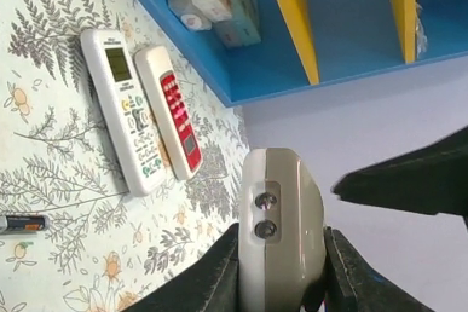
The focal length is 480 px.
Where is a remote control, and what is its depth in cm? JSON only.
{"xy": [133, 131], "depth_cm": 37.0}
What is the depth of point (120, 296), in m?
0.348
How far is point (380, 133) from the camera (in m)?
0.804
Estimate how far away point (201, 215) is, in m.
0.535
